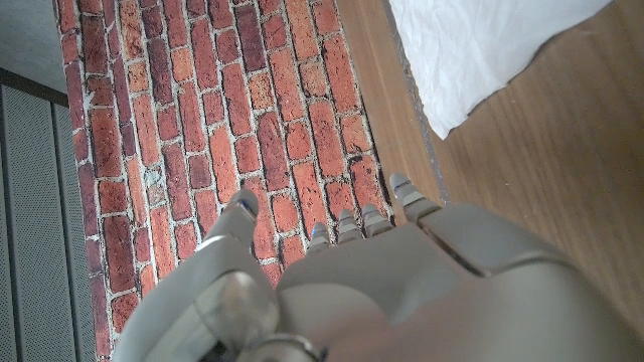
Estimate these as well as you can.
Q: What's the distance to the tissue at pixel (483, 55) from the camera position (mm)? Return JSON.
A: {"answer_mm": 146}
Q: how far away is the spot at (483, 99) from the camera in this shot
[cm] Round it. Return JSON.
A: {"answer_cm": 16}
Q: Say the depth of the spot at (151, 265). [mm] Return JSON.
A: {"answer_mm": 593}
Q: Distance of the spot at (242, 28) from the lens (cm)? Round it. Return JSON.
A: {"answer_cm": 60}
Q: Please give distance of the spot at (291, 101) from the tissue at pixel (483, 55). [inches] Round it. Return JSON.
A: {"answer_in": 19}
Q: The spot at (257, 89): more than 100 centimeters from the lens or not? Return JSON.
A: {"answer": false}
